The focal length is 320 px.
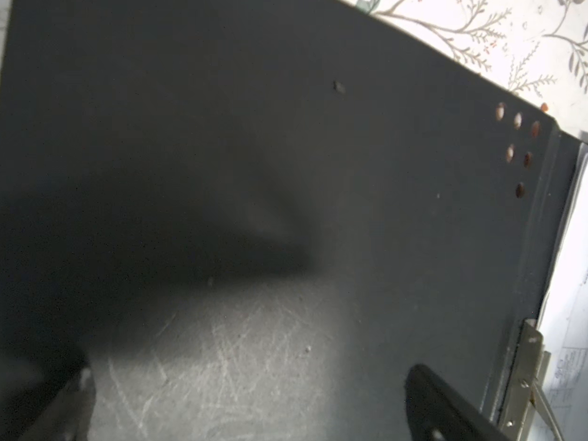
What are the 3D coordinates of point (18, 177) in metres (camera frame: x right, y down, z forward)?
(-0.072, -0.010, 0.073)

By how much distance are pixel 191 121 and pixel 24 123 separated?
44 millimetres

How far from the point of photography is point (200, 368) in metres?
0.108

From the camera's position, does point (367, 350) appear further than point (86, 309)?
Yes

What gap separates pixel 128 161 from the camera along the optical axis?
0.086 meters

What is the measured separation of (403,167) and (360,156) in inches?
0.90

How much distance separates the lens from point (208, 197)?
0.325ft

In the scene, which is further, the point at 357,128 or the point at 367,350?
the point at 367,350

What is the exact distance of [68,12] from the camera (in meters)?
0.073

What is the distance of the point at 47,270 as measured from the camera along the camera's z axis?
3.14 inches

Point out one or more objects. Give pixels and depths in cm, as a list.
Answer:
- clip (526, 375): 21.4 cm
- black board (237, 165): 10.2 cm

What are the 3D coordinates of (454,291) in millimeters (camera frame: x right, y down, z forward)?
(76, 32, 169)

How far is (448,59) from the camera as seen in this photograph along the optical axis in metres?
0.147

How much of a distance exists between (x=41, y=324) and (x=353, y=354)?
11.5 centimetres

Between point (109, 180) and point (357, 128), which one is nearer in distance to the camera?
point (109, 180)

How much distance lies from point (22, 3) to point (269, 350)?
0.123m

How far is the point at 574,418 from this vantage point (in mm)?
263

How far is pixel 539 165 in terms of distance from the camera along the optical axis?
19.1cm
